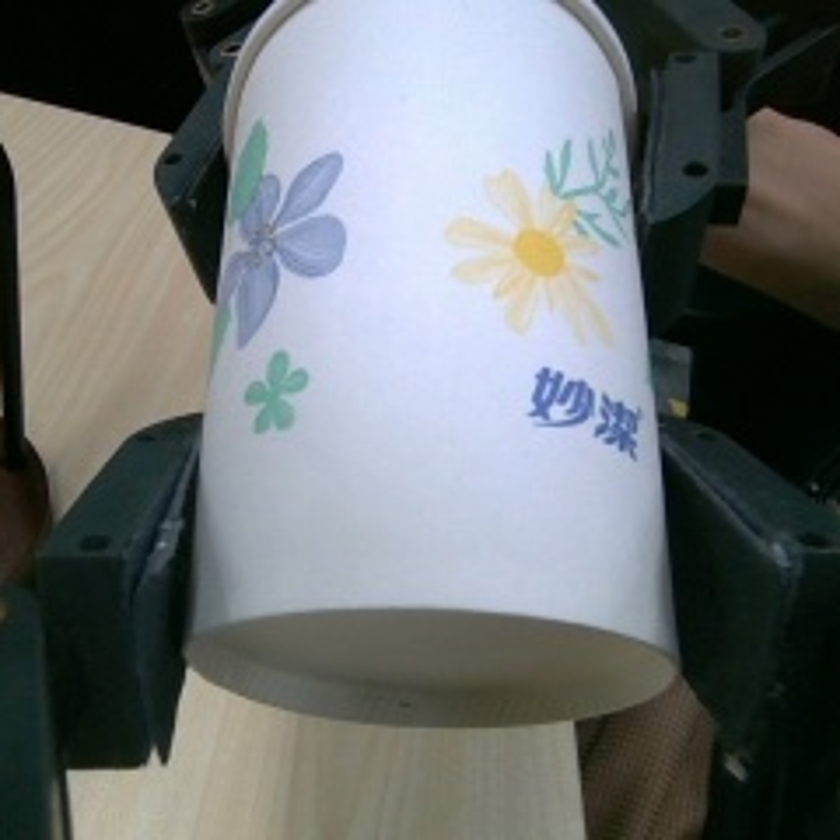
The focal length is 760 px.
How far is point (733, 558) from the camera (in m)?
0.074
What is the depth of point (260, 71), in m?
0.097
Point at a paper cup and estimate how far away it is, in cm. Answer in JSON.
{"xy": [432, 589], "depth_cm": 6.4}
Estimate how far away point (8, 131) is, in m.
0.463
